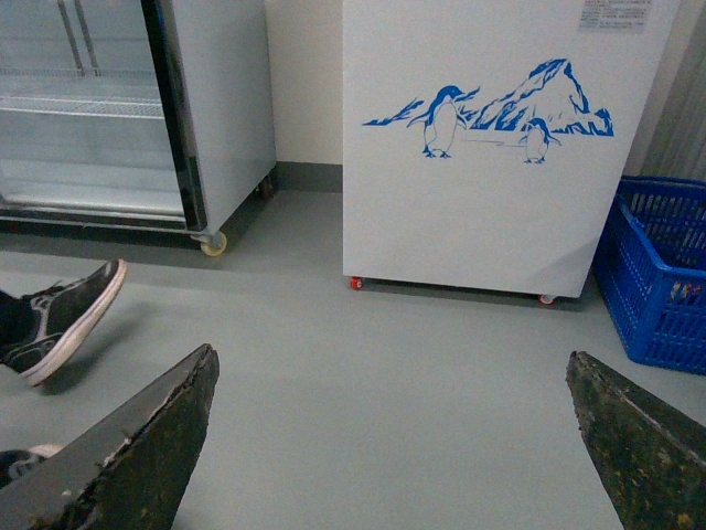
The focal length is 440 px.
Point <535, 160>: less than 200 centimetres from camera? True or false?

true

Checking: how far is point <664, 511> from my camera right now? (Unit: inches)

Approximately 2.9 inches.

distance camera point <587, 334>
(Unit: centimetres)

Around 84.3 centimetres.

